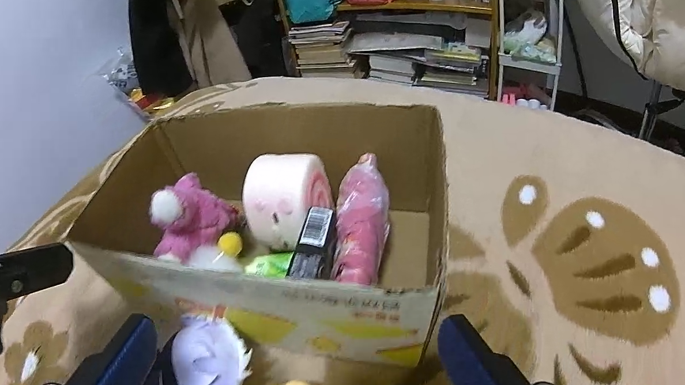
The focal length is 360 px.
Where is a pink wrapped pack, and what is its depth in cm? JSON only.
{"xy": [362, 222], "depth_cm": 21.6}
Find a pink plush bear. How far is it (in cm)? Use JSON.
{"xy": [189, 216], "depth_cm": 23.2}
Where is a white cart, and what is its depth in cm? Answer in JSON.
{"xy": [530, 37], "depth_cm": 76.7}
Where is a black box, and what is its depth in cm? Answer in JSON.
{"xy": [316, 239], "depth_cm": 21.4}
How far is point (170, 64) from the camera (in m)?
1.073
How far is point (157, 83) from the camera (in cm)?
110.0
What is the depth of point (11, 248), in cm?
43.3
